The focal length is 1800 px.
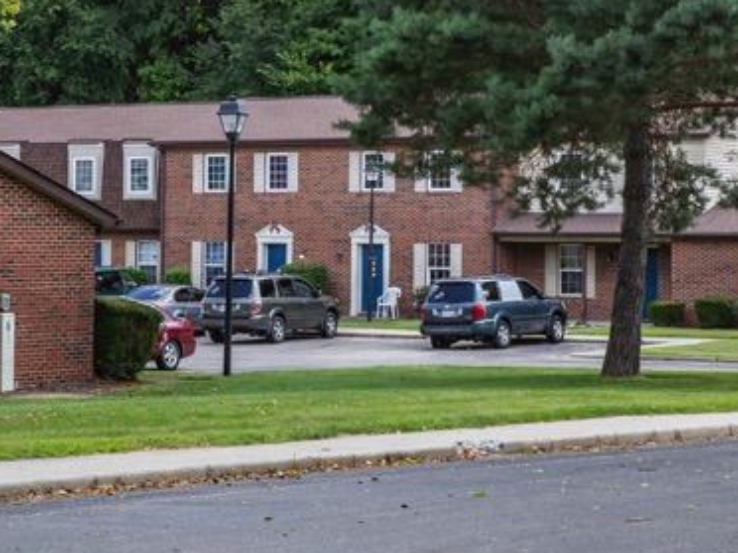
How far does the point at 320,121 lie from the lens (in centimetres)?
5841

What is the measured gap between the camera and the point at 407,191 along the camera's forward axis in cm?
5659

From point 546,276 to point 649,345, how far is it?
40.0 feet

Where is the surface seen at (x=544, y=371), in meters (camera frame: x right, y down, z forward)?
(3.22, 1.74, 33.10)

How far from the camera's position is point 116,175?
62.0 m

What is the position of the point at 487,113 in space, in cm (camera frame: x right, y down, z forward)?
(187, -258, 2839)

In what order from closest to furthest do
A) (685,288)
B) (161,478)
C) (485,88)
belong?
1. (161,478)
2. (485,88)
3. (685,288)

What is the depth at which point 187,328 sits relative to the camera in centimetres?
3481

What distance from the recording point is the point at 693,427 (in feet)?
68.9

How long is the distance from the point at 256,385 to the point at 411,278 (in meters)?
28.4

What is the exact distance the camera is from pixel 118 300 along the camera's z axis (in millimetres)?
30746

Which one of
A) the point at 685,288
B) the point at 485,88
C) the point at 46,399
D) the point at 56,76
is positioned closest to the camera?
the point at 46,399

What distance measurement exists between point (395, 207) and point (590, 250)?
6.26 m

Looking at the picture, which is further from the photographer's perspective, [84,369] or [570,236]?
[570,236]

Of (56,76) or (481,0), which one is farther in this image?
(56,76)

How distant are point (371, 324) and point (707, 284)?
10286mm

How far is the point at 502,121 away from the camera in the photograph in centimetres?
2848

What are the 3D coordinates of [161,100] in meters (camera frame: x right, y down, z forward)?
(-9.13, -7.77, 78.77)

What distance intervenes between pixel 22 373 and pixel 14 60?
53.0 meters

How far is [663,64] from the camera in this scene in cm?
2723

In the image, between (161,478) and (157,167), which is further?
(157,167)

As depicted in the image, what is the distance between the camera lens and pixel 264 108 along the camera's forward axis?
6107 centimetres

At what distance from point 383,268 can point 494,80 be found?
2948cm
